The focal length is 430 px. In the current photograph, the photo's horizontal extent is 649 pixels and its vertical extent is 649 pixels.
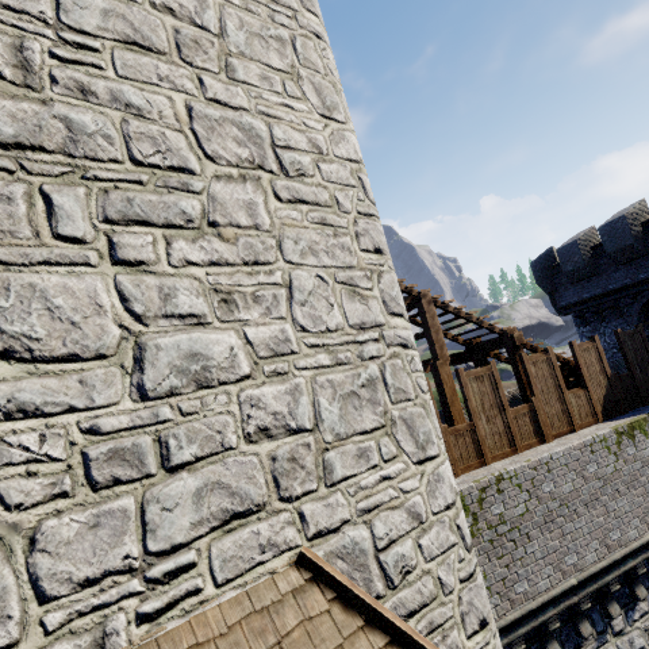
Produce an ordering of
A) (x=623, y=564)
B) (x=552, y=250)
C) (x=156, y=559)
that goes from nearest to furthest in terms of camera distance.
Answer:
(x=156, y=559) → (x=623, y=564) → (x=552, y=250)

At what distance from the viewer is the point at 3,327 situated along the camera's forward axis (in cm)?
305

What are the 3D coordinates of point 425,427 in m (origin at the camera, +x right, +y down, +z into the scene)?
(1.30, 1.37, 5.82)

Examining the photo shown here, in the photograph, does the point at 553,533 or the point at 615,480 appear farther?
the point at 615,480

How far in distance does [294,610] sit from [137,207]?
394 centimetres

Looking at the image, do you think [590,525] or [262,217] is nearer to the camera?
[262,217]

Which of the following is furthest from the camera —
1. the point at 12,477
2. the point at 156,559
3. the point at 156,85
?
the point at 156,85

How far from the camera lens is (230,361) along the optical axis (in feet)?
13.8

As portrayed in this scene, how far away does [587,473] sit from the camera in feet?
33.7

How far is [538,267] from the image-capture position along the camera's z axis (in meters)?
23.7

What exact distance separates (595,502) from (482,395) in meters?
3.35

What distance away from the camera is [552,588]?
29.7 ft

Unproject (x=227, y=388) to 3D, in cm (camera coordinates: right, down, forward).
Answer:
(-95, 63, 411)

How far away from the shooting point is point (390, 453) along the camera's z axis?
527 cm

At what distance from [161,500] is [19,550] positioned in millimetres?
1001

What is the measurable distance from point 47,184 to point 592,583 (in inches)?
480

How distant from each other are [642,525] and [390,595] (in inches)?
357

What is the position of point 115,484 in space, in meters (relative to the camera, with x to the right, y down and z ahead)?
(-1.65, 1.26, 3.25)

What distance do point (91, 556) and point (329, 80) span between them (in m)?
6.74

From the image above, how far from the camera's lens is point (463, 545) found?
5647mm

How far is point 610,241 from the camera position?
756 inches

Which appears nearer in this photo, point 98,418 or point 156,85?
point 98,418

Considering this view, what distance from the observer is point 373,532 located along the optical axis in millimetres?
4775
